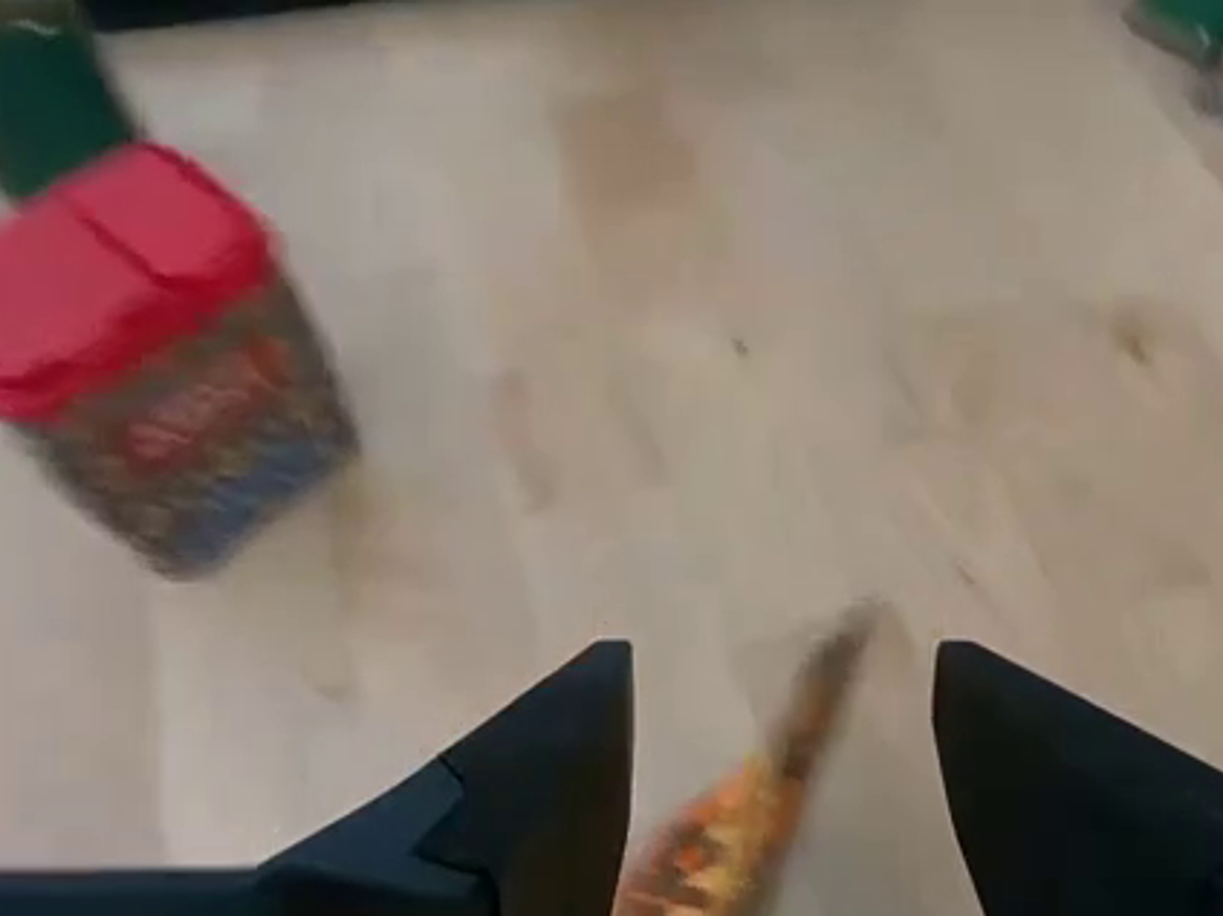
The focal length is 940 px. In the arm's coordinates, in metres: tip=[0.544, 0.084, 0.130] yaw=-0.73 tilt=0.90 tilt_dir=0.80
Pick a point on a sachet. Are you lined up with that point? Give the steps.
Sachet: at (712, 850)
Going straight down, the gripper lands at: (724, 893)
Error right in the image ~ -0.003 m
Error up in the image ~ 0.009 m
Image right, in the arm's axes = (cos(yaw), sin(yaw)) = (cos(-0.73), sin(-0.73)) = (0.745, -0.667)
Image up, in the arm's axes = (-sin(yaw), cos(yaw)) = (0.667, 0.745)
Move = error right * image right + error up * image up = -0.003 * (0.745, -0.667) + 0.009 * (0.667, 0.745) = (0.004, 0.009) m
New position = tip + move = (0.544, 0.084) + (0.004, 0.009) = (0.548, 0.093) m
Length of the move = sqrt(0.004**2 + 0.009**2) = 0.010 m
Lined up (within 0.02 m)? 0.010 < 0.02, so yes
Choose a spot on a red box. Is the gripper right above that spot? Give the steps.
Red box: at (137, 365)
Going straight down, the gripper lands at: (724, 893)
Error right in the image ~ -0.123 m
Error up in the image ~ 0.086 m
Image right, in the arm's axes = (cos(yaw), sin(yaw)) = (cos(-0.73), sin(-0.73)) = (0.745, -0.667)
Image up, in the arm's axes = (-sin(yaw), cos(yaw)) = (0.667, 0.745)
Move = error right * image right + error up * image up = -0.123 * (0.745, -0.667) + 0.086 * (0.667, 0.745) = (-0.034, 0.146) m
New position = tip + move = (0.544, 0.084) + (-0.034, 0.146) = (0.510, 0.230) m
Length of the move = sqrt((-0.034)**2 + 0.146**2) = 0.150 m
Lined up (within 0.02 m)? 0.150 >= 0.02, so no
